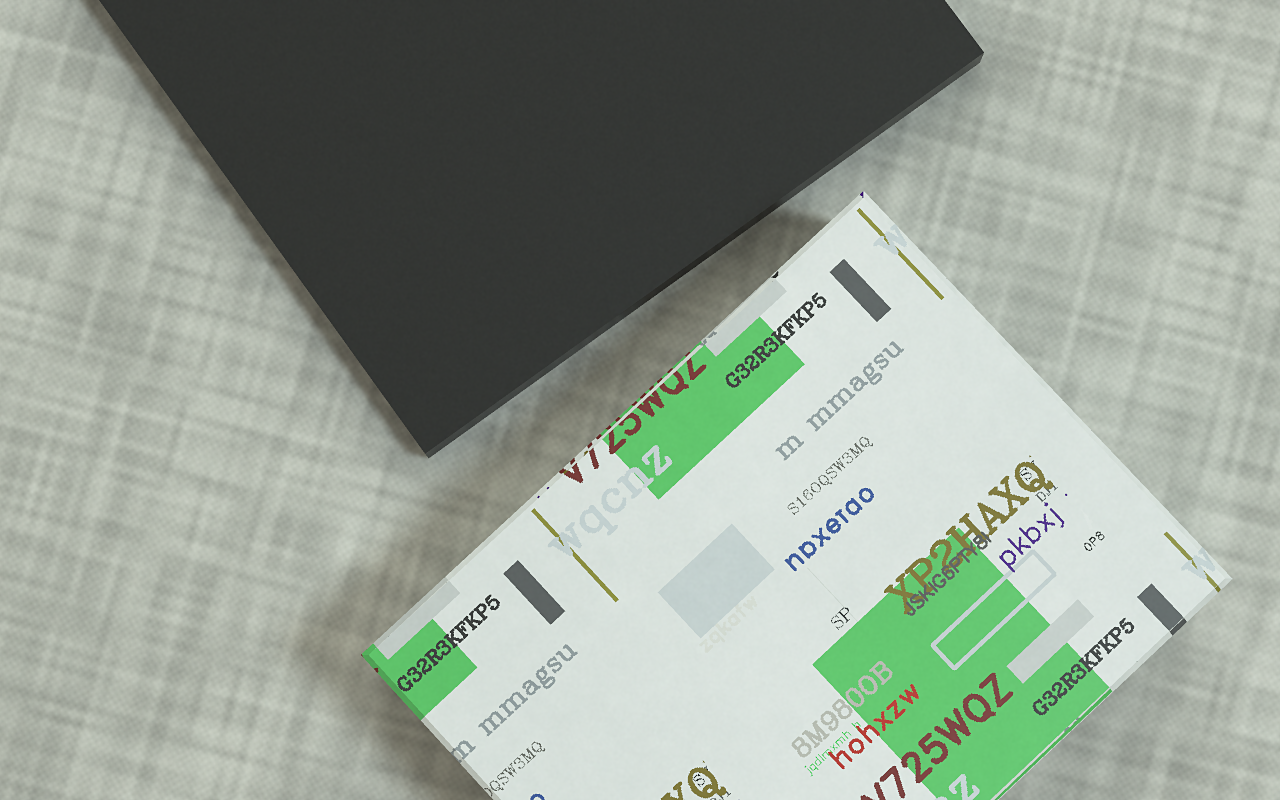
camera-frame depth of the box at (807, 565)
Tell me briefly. It's roughly 437 mm from the lens.
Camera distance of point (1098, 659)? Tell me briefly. Around 435 mm.
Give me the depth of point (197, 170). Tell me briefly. The depth is 476 mm.
